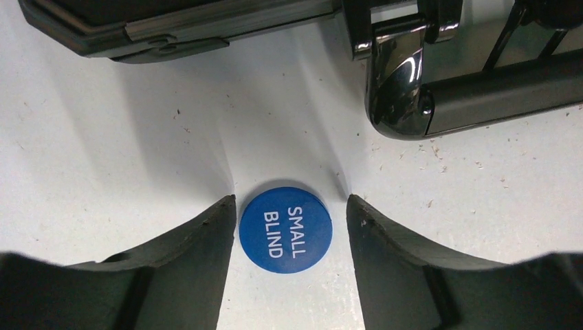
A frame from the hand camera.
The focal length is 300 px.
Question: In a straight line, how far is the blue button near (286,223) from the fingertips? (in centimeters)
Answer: The gap is 1.1 cm.

